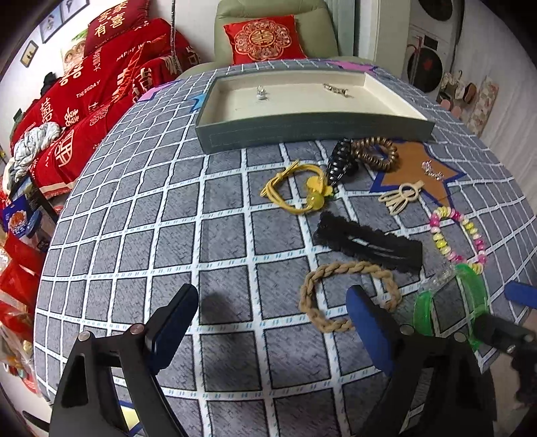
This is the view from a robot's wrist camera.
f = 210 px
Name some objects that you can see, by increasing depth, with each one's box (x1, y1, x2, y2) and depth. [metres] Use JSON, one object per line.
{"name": "tan braided hair tie", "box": [299, 261, 401, 333], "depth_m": 0.113}
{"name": "black hair clip", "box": [313, 211, 423, 272], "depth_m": 0.125}
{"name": "beige bow hair clip", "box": [378, 180, 424, 216], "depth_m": 0.152}
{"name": "yellow hair tie", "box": [260, 160, 333, 215], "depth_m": 0.157}
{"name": "silver earring", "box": [422, 160, 444, 181], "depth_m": 0.171}
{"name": "brown coil hair tie", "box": [351, 136, 399, 172], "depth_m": 0.184}
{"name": "shallow rectangular box", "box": [196, 70, 434, 154], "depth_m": 0.249}
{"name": "silver earring", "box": [323, 83, 349, 97], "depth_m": 0.267}
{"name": "silver earring", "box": [257, 85, 267, 101], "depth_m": 0.271}

